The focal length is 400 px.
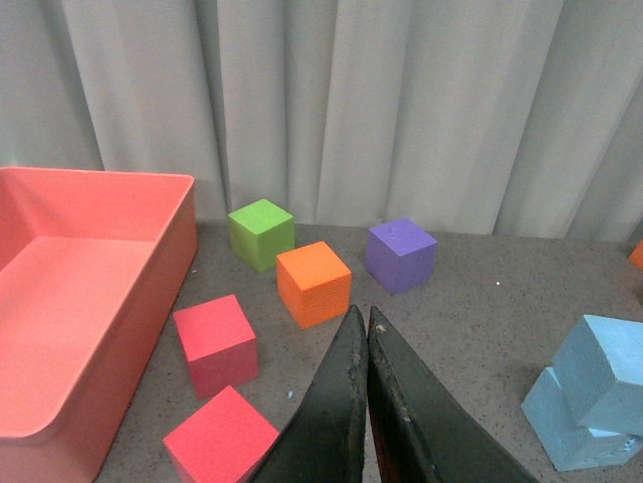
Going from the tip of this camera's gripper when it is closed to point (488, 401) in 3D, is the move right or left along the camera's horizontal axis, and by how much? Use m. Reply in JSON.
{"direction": "right", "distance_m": 0.148}

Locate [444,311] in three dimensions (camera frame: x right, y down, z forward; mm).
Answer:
(146, 76, 474)

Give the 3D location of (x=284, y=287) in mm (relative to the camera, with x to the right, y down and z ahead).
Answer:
(-40, 45, 450)

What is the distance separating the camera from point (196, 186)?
571mm

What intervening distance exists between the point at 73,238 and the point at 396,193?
454 millimetres

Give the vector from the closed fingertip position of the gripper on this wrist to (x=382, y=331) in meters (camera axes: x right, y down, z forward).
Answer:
(0.003, 0.000, -0.015)

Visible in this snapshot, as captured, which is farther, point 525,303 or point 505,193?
point 505,193

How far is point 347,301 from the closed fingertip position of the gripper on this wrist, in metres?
0.352

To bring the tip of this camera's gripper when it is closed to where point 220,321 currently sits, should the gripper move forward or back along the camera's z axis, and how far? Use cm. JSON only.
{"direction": "forward", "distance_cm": 25.8}

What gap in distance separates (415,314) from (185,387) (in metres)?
0.261

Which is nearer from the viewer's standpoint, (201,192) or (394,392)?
(394,392)

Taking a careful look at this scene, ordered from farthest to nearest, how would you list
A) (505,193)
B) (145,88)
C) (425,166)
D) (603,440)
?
(505,193)
(425,166)
(145,88)
(603,440)

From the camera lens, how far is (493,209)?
0.591 m

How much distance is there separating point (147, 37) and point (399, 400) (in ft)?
1.685

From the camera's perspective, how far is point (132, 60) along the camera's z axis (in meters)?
0.471

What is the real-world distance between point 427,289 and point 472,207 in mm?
163

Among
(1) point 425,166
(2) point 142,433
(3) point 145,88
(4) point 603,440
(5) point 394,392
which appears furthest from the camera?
(1) point 425,166

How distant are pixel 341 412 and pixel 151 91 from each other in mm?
524

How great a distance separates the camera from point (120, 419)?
1.095 ft

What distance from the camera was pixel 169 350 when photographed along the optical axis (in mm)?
405

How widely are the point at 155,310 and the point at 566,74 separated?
54.3 centimetres

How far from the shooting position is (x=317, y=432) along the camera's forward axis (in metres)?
0.062

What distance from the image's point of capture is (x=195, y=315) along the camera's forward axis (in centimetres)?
36.4

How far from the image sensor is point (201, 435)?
27.2 centimetres

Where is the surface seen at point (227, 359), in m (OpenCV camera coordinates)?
(-0.080, 0.097, 0.345)

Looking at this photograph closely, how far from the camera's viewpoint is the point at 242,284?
0.494m
